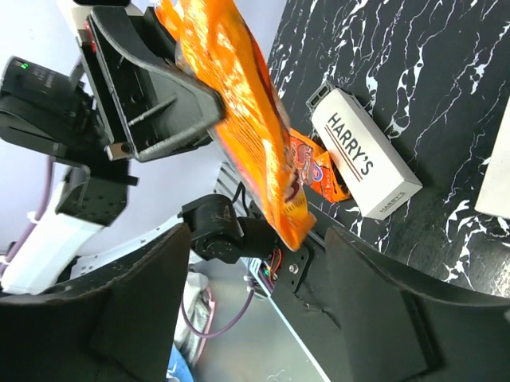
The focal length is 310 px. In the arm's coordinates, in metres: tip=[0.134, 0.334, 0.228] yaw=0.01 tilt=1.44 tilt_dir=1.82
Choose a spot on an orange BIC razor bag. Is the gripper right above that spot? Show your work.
Orange BIC razor bag: at (221, 53)
Where the gripper would land: (491, 271)
Error right in the image ≈ 0.028 m (measured parallel to the ground, though from here the point appears left of the landing spot)
Error up in the image ≈ 0.075 m
Image right, in the arm's axes = (cos(yaw), sin(yaw)) = (cos(0.01), sin(0.01)) = (1.000, 0.010)
Image up, in the arm's axes = (-sin(yaw), cos(yaw)) = (-0.010, 1.000)
Move = error right × image right + error up × image up = 0.028 × (1.000, 0.010) + 0.075 × (-0.010, 1.000) = (0.027, 0.075) m
Goal = tip + move = (0.134, 0.334) + (0.027, 0.075) = (0.161, 0.409) m
Length of the move = √(0.027² + 0.075²) = 0.080 m
Lined up (within 0.02 m)? 0.080 ≥ 0.02, so no
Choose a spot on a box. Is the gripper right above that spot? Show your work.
Box: at (379, 181)
Where the gripper would land: (491, 271)
Error right in the image ≈ -0.057 m
Error up in the image ≈ 0.096 m
Image right, in the arm's axes = (cos(yaw), sin(yaw)) = (cos(0.01), sin(0.01)) = (1.000, 0.010)
Image up, in the arm's axes = (-sin(yaw), cos(yaw)) = (-0.010, 1.000)
Move = error right × image right + error up × image up = -0.057 × (1.000, 0.010) + 0.096 × (-0.010, 1.000) = (-0.058, 0.095) m
Goal = tip + move = (0.134, 0.334) + (-0.058, 0.095) = (0.076, 0.429) m
Length of the move = √((-0.058)² + 0.095²) = 0.111 m
Lined up (within 0.02 m)? 0.111 ≥ 0.02, so no
